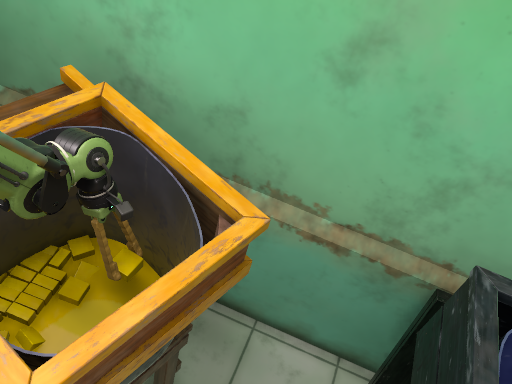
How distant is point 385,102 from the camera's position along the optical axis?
36.29 inches

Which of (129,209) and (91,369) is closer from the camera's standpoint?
(91,369)

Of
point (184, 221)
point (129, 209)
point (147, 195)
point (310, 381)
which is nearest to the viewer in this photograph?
point (129, 209)

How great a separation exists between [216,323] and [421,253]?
673 millimetres

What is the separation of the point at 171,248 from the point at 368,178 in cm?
45.1

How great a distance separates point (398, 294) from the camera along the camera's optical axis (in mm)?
1213

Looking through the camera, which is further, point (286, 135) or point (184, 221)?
point (286, 135)

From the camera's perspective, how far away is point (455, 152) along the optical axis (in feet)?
3.076

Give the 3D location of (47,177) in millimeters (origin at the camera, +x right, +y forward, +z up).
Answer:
(-297, 682, 21)

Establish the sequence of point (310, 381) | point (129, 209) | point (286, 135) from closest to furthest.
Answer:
point (129, 209) → point (286, 135) → point (310, 381)

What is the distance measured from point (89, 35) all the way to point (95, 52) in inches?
1.57

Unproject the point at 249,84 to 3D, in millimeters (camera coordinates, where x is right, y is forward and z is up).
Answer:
(-14, 1003, 225)

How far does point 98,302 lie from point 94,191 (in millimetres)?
329

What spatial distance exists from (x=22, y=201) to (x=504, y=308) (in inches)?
32.63

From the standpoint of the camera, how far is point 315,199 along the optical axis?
114.6 centimetres

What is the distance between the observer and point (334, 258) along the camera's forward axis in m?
1.211

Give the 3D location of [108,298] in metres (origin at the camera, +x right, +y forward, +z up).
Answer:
(-0.322, 1.047, -0.233)

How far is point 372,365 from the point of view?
1.459 m

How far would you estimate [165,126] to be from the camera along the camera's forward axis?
45.84 inches

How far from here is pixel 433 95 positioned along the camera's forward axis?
34.62 inches

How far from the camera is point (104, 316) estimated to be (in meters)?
1.017

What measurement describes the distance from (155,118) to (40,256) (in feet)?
1.341

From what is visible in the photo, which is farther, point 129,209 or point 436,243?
point 436,243
